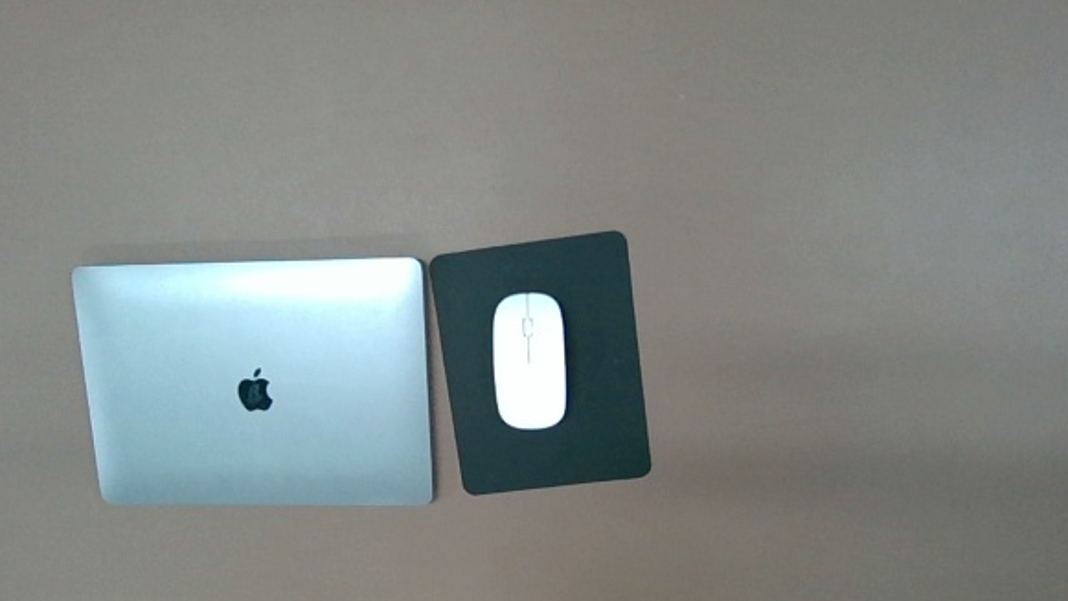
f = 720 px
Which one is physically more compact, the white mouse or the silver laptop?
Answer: the white mouse
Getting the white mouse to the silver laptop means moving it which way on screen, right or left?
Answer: left
